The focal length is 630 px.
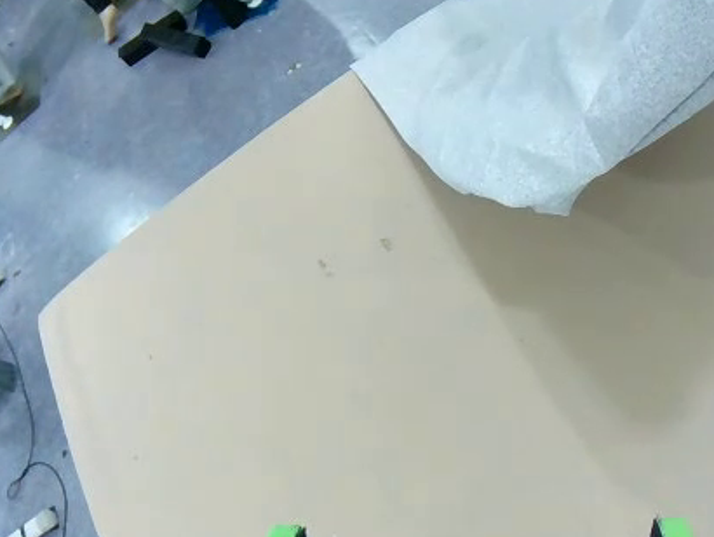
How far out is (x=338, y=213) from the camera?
547 mm

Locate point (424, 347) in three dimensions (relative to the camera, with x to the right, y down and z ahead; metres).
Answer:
(0.051, 0.060, 0.477)

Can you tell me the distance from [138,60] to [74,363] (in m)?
1.879

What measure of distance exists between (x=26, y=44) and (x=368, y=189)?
9.224ft

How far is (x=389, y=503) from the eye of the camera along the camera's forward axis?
17.45 inches

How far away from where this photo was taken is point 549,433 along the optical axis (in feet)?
1.374

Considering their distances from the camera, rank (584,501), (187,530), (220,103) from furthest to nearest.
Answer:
(220,103) → (187,530) → (584,501)

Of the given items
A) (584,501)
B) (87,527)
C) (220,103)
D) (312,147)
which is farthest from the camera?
(220,103)

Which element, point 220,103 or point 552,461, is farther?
point 220,103

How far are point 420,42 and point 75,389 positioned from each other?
48.7 cm

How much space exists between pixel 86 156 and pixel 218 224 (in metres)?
1.769

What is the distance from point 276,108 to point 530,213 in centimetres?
146.8

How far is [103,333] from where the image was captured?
60.5cm

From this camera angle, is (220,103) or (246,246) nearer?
(246,246)

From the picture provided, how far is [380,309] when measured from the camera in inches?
19.73

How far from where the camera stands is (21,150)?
7.553ft

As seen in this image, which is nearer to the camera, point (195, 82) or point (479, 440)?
point (479, 440)

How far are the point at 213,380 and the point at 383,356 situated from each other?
158 mm

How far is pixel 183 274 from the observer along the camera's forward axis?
0.590m

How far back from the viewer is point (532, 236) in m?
0.475

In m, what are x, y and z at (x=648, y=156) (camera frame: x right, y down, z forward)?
(0.232, -0.093, 0.462)

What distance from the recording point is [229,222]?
1.938 feet

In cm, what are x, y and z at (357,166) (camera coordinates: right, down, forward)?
(0.1, -9.1, 55.7)
